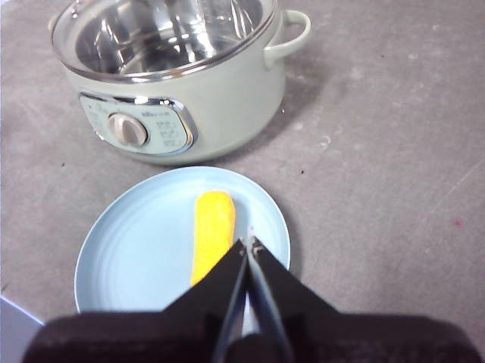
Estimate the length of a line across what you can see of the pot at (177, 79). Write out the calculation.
Real size ≈ 22.2 cm
Edges: (71, 82), (284, 82)
Size in the image = 284 - 71 = 213 px
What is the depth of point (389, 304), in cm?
29.2
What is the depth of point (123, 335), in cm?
5.3
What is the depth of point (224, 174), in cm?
37.1
